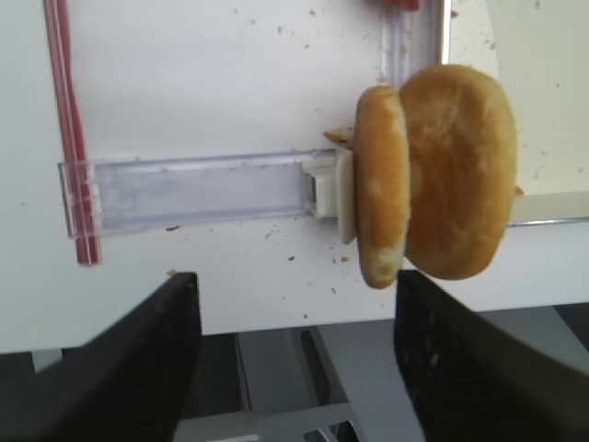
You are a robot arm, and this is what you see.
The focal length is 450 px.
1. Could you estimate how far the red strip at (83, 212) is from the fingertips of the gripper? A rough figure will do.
0.16 m from the fingertips.
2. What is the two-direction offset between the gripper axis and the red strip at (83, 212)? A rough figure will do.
It's 0.11 m left and 0.02 m down.
